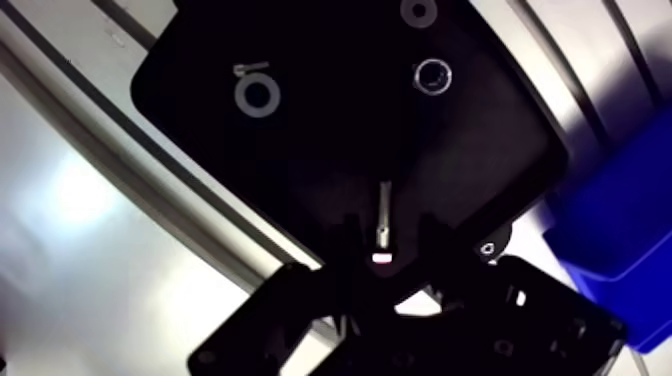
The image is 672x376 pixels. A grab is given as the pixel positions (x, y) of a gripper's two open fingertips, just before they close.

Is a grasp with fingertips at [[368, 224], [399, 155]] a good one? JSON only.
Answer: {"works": false, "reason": "finger_hits_object"}

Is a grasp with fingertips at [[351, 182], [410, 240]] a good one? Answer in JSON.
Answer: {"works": false, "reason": "slips"}

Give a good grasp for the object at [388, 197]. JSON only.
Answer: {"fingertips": [[351, 220], [411, 211]]}

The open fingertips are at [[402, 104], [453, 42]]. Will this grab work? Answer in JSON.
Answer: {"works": true}

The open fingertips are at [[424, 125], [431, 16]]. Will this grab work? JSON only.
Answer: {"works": true}

